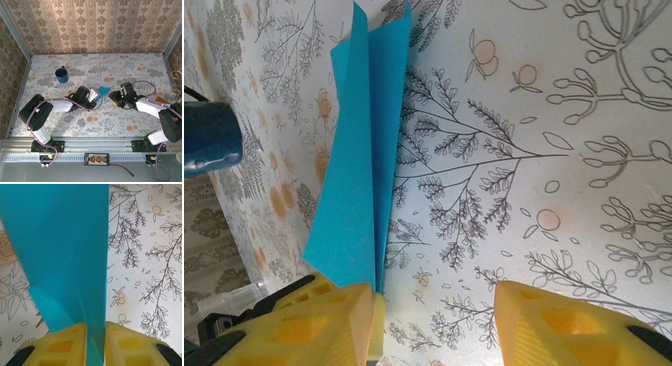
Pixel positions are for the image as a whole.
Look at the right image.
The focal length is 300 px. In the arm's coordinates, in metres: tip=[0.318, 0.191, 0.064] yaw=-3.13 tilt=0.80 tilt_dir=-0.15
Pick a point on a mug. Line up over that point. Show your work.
Mug: pixel (207, 137)
Where the gripper would land: (518, 237)
Gap right in the image ~ -0.368 m
Gap up in the image ~ 0.010 m
Image right, in the arm's axes = (cos(yaw), sin(yaw)) = (cos(-3.13), sin(-3.13)) = (-1.000, -0.012)
Image up, in the arm's axes = (-sin(yaw), cos(yaw)) = (0.012, -1.000)
Move = gap right * image right + gap up * image up = -0.368 * (-1.000, -0.012) + 0.010 * (0.012, -1.000) = (0.368, -0.006) m
New position = tip + move = (0.318, 0.191) + (0.368, -0.006) = (0.686, 0.185) m
Distance to move = sqrt(0.368**2 + (-0.006)**2) = 0.368 m
Lined up to begin with (within 0.02 m)? 0.368 >= 0.02, so no
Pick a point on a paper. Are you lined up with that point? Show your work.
Paper: pixel (355, 168)
Where the gripper would land: (518, 237)
Gap right in the image ~ -0.065 m
Gap up in the image ~ 0.027 m
Image right, in the arm's axes = (cos(yaw), sin(yaw)) = (cos(-3.13), sin(-3.13)) = (-1.000, -0.012)
Image up, in the arm's axes = (-sin(yaw), cos(yaw)) = (0.012, -1.000)
Move = gap right * image right + gap up * image up = -0.065 * (-1.000, -0.012) + 0.027 * (0.012, -1.000) = (0.065, -0.026) m
New position = tip + move = (0.318, 0.191) + (0.065, -0.026) = (0.383, 0.165) m
Distance to move = sqrt(0.065**2 + (-0.026)**2) = 0.070 m
Lined up (within 0.02 m)? 0.070 >= 0.02, so no
